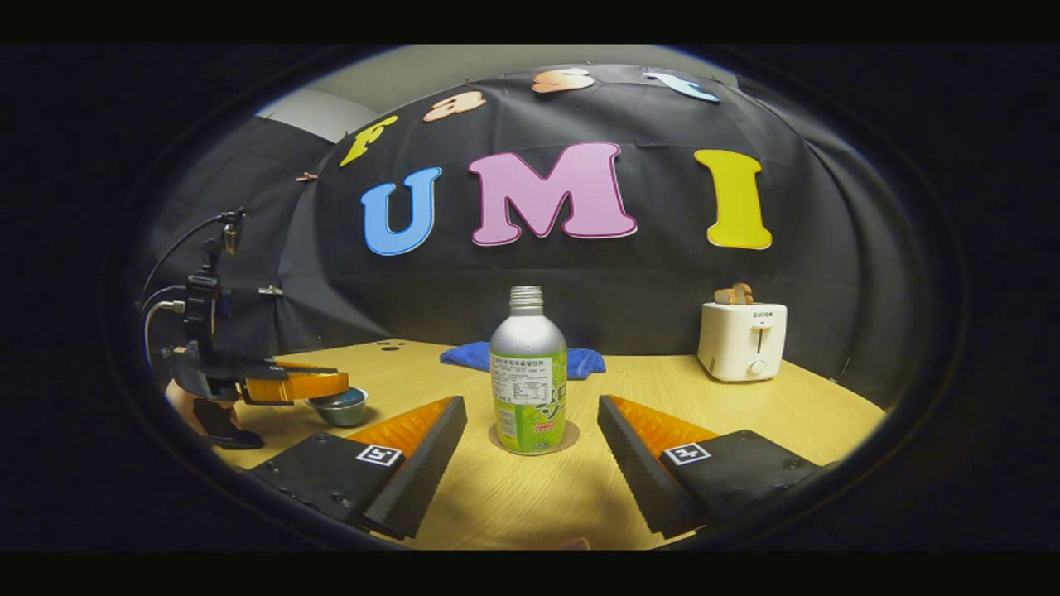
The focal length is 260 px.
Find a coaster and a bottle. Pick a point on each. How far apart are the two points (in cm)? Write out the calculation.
Coaster: at (572, 431), depth ≈ 28.9 cm
Bottle: at (527, 344), depth ≈ 22.3 cm
Gap across the image ≈ 14.8 cm
Depth gap = 28.9 − 22.3 = 6.6 cm
Straight-line distance = √(gap across the image² + depth gap²) = √(14.8² + 6.6²) = 16.2 cm
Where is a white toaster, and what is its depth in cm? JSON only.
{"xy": [741, 328], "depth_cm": 32.5}
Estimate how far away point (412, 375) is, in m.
0.489
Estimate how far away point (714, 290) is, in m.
0.511
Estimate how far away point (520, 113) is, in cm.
52.0
